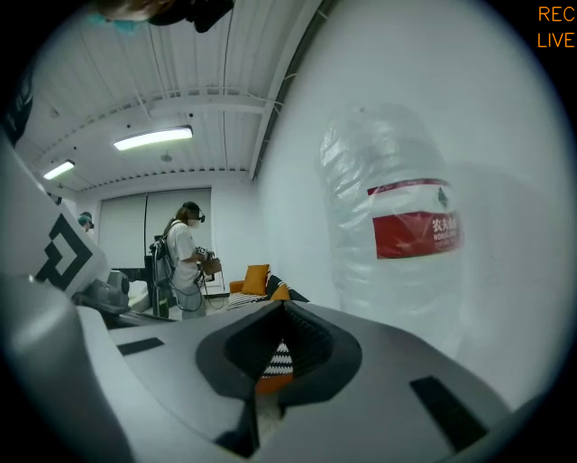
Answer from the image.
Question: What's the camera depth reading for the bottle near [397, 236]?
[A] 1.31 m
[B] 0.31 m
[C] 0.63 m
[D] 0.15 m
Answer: D

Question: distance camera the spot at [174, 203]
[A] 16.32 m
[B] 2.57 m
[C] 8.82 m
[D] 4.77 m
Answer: B

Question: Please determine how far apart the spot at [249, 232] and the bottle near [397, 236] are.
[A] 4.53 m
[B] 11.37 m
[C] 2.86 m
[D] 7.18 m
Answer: C

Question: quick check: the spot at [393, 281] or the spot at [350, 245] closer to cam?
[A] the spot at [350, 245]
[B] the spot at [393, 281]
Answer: B

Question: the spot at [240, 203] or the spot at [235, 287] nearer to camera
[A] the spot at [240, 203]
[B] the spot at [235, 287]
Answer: B

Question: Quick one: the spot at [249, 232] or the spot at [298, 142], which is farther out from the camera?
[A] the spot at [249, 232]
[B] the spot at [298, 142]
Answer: A

